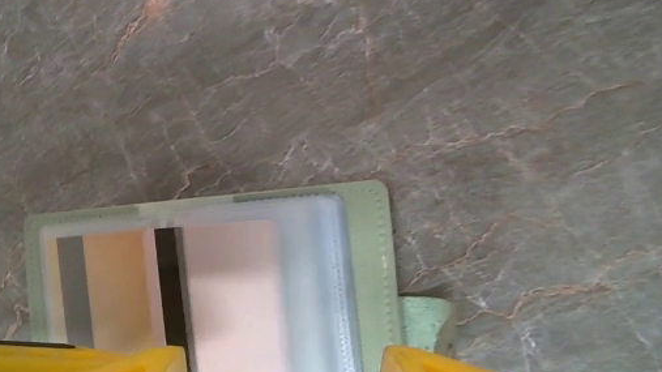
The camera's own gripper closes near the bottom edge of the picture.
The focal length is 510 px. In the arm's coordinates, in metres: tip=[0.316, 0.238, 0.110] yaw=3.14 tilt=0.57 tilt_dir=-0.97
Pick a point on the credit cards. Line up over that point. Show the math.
Credit cards: pixel (231, 325)
Where the gripper would land: (371, 279)
Gap right in the image ≈ -0.052 m
Gap up in the image ≈ -0.020 m
Image right, in the arm's axes = (cos(yaw), sin(yaw)) = (cos(3.14), sin(3.14)) = (-1.000, 0.002)
Image up, in the arm's axes = (-sin(yaw), cos(yaw)) = (-0.002, -1.000)
Move = gap right * image right + gap up * image up = -0.052 * (-1.000, 0.002) + (-0.020) * (-0.002, -1.000) = (0.052, 0.020) m
Target = tip + move = (0.316, 0.238) + (0.052, 0.020) = (0.368, 0.258) m
Distance to move = sqrt(0.052^2 + 0.020^2) = 0.056 m
Already lined up (within 0.02 m)? 0.056 >= 0.02, so no
